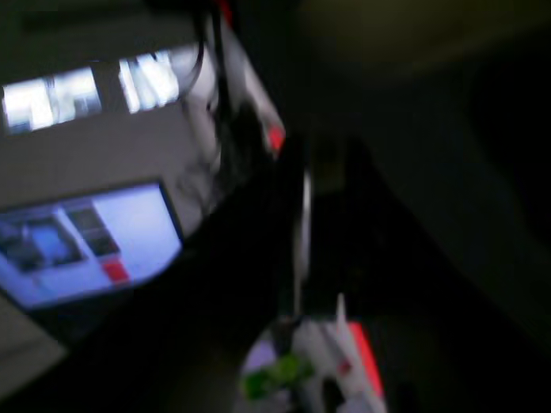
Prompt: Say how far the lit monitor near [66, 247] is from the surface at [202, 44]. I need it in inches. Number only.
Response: 20.4

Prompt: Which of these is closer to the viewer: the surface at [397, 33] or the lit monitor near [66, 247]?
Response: surface at [397, 33]

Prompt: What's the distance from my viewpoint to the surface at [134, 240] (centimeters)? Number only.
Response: 96.8

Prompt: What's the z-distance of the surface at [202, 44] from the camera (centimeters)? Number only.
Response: 69.8

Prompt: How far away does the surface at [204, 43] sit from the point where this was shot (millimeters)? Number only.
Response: 688

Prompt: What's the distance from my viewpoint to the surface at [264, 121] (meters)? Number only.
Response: 0.520

